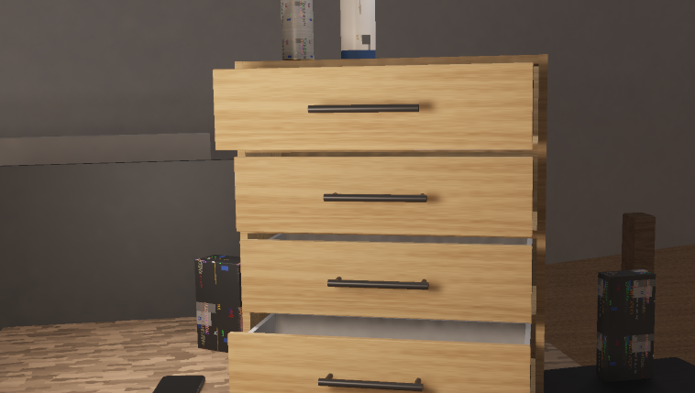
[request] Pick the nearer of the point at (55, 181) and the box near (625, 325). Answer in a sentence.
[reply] It's the box near (625, 325).
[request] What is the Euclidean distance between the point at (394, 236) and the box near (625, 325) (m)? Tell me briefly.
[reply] Somewhere around 0.41 metres.
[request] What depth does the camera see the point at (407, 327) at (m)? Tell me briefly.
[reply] 1.50 metres, roughly.
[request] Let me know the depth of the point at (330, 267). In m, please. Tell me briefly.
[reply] Close to 1.37 metres.
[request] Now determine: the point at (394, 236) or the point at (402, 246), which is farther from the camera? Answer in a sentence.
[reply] The point at (394, 236) is deeper.
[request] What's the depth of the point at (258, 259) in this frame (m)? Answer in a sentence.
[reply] I'd say 1.39 metres.
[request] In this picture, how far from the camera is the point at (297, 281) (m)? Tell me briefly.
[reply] Around 1.38 metres.
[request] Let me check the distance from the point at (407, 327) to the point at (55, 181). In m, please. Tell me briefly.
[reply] Somewhere around 0.84 metres.
